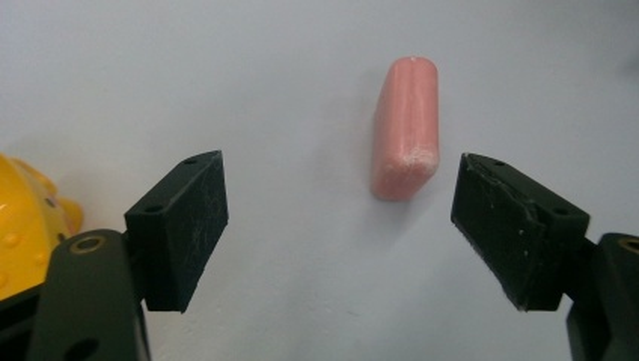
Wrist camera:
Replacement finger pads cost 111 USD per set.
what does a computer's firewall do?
It filters network traffic and blocks connections that aren't allowed.
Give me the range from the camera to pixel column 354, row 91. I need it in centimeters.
24.9
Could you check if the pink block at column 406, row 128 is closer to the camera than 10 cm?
No.
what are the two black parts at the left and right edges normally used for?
Gripping and holding objects
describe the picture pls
A pink elongated block lies on a pale grey surface between two black gripper fingers, with part of a bumpy yellow object at the left edge.
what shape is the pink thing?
Long block with rounded edges
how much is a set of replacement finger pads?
A set costs 111 USD.
